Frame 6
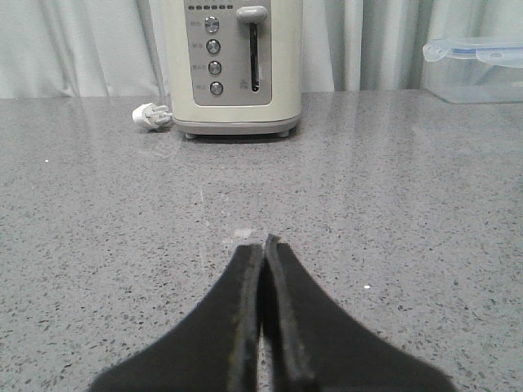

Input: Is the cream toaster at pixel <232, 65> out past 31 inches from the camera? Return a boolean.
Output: False
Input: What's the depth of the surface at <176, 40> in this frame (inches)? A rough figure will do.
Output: 16 inches.
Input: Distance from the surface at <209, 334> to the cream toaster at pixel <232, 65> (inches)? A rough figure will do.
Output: 14 inches.
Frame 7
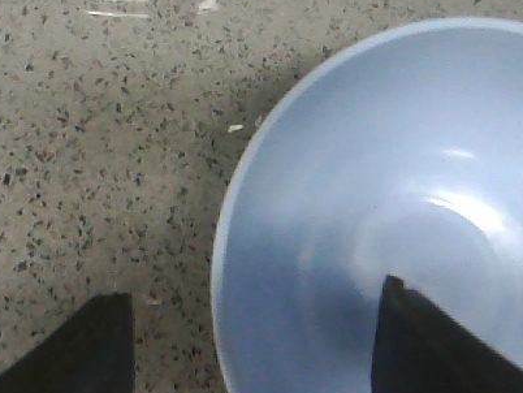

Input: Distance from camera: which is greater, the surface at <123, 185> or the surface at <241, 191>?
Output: The surface at <123, 185>.
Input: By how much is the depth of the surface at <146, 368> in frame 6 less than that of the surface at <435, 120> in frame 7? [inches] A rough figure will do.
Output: 6 inches.
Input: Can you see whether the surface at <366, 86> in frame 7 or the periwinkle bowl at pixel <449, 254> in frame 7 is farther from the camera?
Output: The periwinkle bowl at pixel <449, 254> in frame 7.
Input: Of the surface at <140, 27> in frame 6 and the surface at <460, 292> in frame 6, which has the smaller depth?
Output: The surface at <460, 292> in frame 6.
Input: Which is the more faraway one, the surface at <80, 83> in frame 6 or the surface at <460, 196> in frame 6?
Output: The surface at <80, 83> in frame 6.
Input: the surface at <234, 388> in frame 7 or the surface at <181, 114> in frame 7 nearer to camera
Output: The surface at <234, 388> in frame 7.
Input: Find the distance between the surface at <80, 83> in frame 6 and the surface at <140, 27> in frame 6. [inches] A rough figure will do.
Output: 6 inches.
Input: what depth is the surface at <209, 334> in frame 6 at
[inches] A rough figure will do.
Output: 3 inches.
